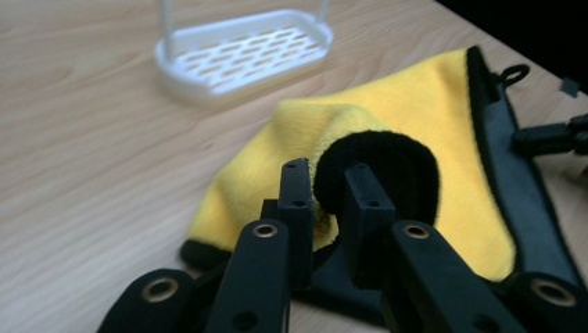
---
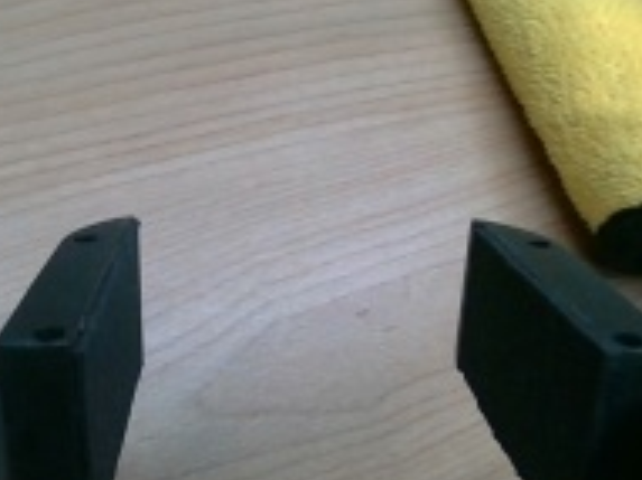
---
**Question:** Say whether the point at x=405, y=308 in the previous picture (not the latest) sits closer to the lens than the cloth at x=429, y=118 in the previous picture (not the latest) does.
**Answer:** Yep.

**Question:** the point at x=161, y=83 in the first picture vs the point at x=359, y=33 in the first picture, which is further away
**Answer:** Ranking the point at x=161, y=83 in the first picture and the point at x=359, y=33 in the first picture by depth, the farther comes out as the point at x=359, y=33 in the first picture.

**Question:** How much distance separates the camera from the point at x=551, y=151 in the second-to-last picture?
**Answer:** From where the picture was taken, the point at x=551, y=151 in the second-to-last picture is about 26.8 cm away.

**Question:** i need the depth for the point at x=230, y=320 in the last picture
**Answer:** The point at x=230, y=320 in the last picture sits 14.0 cm from the camera.

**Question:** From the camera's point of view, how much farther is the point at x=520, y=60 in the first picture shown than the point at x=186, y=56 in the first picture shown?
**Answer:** Behind the point at x=186, y=56 in the first picture shown, at a greater camera distance, sits the point at x=520, y=60 in the first picture shown, by 18.1 cm.

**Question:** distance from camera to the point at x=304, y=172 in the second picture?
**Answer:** The point at x=304, y=172 in the second picture is at a depth of 17.0 cm.

